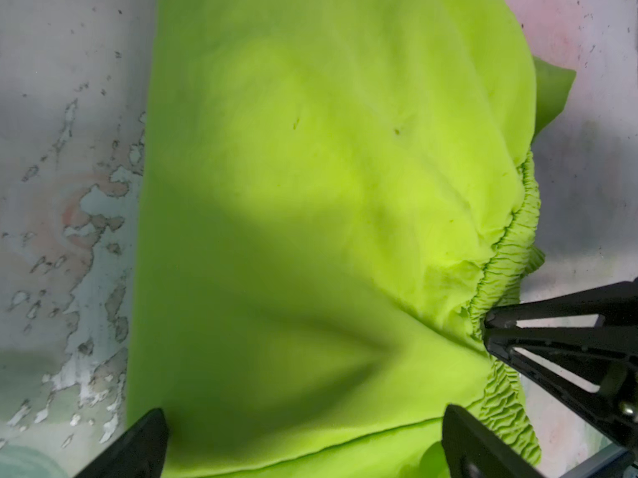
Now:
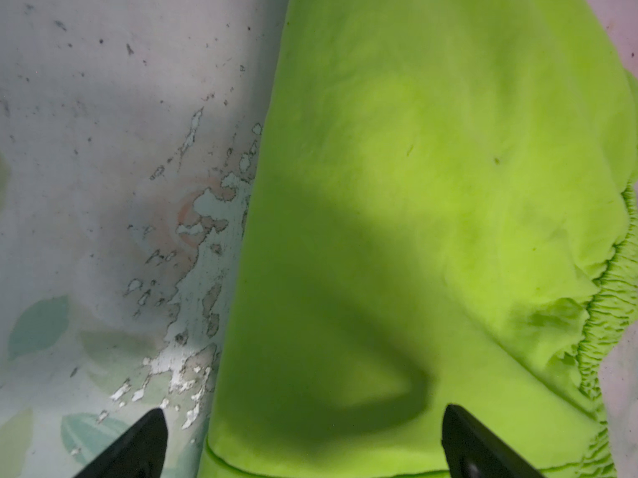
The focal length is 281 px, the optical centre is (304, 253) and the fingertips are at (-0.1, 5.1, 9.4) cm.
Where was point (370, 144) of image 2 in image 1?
[245, 119]
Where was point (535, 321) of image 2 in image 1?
[446, 285]
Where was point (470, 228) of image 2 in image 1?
[375, 200]
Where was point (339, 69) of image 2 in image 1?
[205, 39]
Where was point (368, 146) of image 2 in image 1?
[244, 121]
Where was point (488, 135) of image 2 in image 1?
[383, 105]
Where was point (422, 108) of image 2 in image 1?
[302, 78]
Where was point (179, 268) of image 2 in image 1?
[72, 273]
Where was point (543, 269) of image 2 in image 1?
[452, 234]
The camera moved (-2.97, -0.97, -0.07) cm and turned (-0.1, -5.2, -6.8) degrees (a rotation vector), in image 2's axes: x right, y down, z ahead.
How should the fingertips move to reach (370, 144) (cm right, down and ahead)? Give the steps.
Same point in image 1: (245, 119)
Lens distortion: small
Without the rotation = (245, 119) rotated by (0.1, 5.2, 6.8) degrees = (287, 116)
Shift in x = 287 − 370 = -83 px
Pixels from centre = 287 − 304 = -17 px
Depth = (focal length × move right − pixels from centre × move ahead) / shift = (281 × (-2.97) − (-17) × (-0.07)) / (-83) = (-834.57 − 1.19) / (-83) = -835.76 / (-83) = 10.1 cm
Right of the camera ≈ 2.4 cm
Down from the camera ≈ -3.7 cm
Offset = (right, down, depth) − fingertips = (2.4, -3.7, 10.1) − (-0.1, 5.1, 9.4) = (2.5, -8.8, 0.7) cm
Between the fingers? no
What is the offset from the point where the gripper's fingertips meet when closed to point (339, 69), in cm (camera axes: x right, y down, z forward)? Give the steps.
Same point in image 1: (205, 39)
Lens distortion: small
Without the rotation = (205, 39) rotated by (0.1, 5.2, 6.8) degrees = (258, 35)
Shift in x = 258 − 339 = -81 px
Pixels from centre = 258 − 304 = -46 px
Depth = (focal length × move right − pixels from centre × move ahead) / shift = (281 × (-2.97) − (-46) × (-0.07)) / (-81) = (-834.57 − 3.22) / (-81) = -837.79 / (-81) = 10.3 cm
Right of the camera ≈ 1.3 cm
Down from the camera ≈ -6.3 cm
Offset = (right, down, depth) − fingertips = (1.3, -6.3, 10.3) − (-0.1, 5.1, 9.4) = (1.4, -11.4, 0.9) cm
Between the fingers? no
